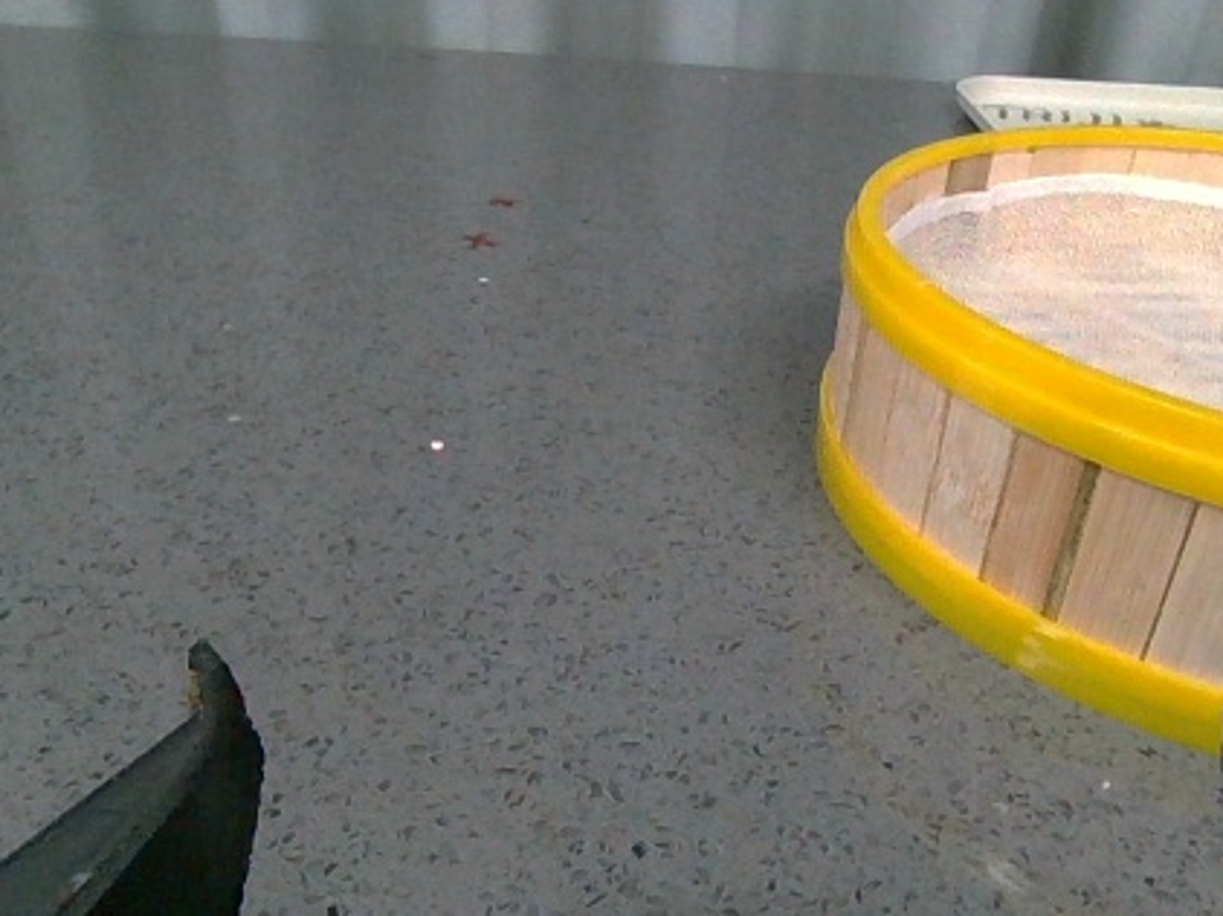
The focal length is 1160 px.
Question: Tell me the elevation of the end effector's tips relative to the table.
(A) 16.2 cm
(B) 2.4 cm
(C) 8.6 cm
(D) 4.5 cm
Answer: C

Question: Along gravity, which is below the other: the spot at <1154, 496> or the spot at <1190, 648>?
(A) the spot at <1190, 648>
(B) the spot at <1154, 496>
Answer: A

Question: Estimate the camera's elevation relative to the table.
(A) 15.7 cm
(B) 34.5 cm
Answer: A

